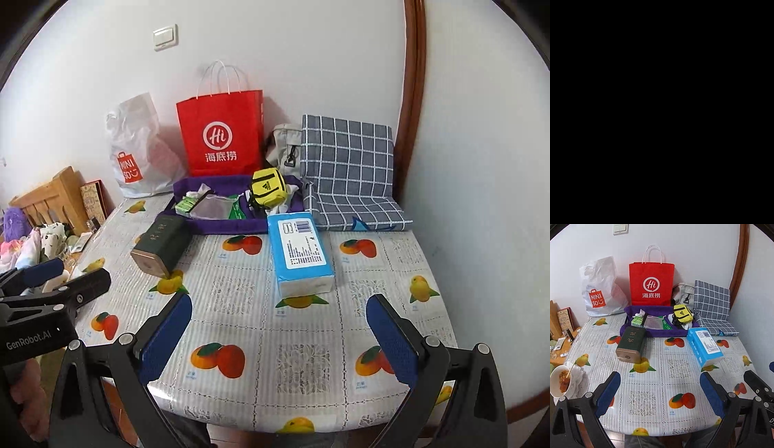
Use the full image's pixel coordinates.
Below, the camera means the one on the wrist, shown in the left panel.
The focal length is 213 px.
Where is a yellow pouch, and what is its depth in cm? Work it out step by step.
Location: (268, 188)
Opposite edges: (251, 195), (284, 181)
Apparent span = sqrt((284 - 251)^2 + (195 - 181)^2) = 36 px
Physical span ≈ 8.5 cm
Depth = focal length * physical span / apparent span = 213 * 8.5 / 36 = 50.3 cm
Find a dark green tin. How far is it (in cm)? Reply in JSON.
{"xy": [161, 247], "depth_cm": 35.0}
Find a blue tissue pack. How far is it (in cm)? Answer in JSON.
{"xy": [299, 252], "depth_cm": 34.7}
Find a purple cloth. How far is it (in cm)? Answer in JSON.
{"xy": [224, 224], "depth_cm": 44.1}
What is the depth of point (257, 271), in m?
0.39
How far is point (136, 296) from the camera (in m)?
0.33
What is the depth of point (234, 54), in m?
0.46
